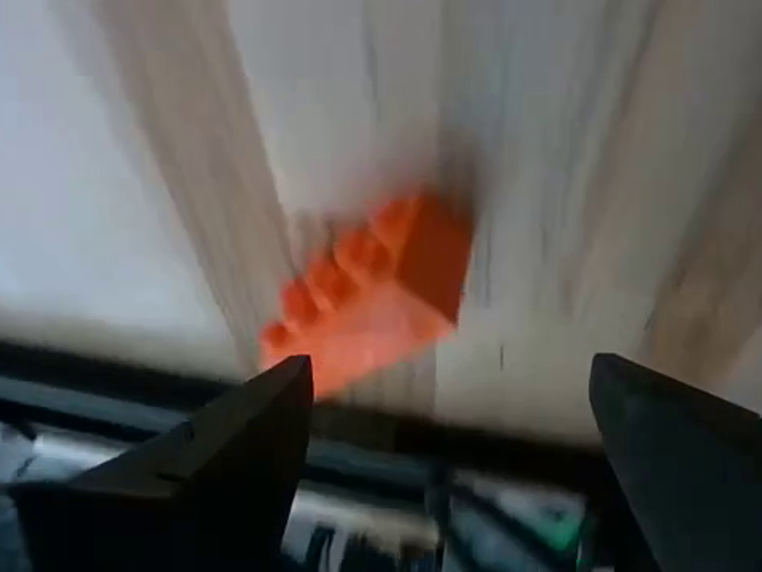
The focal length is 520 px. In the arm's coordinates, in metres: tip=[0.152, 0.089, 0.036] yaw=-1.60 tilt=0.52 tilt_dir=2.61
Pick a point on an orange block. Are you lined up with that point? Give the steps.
Orange block: pixel (375, 294)
Where the gripper would land: (473, 292)
Offset right in the image ≈ -0.022 m
Offset up in the image ≈ 0.002 m
Image right, in the arm's axes = (cos(yaw), sin(yaw)) = (cos(-1.60), sin(-1.60)) = (-0.029, -1.000)
Image up, in the arm's axes = (-sin(yaw), cos(yaw)) = (1.000, -0.029)
Move = offset right × image right + offset up × image up = -0.022 × (-0.029, -1.000) + 0.002 × (1.000, -0.029) = (0.003, 0.022) m
Target = tip + move = (0.152, 0.089) + (0.003, 0.022) = (0.155, 0.111) m
Distance to move = √(0.003² + 0.022²) = 0.022 m
Lined up (within 0.02 m)? 0.022 ≥ 0.02, so no
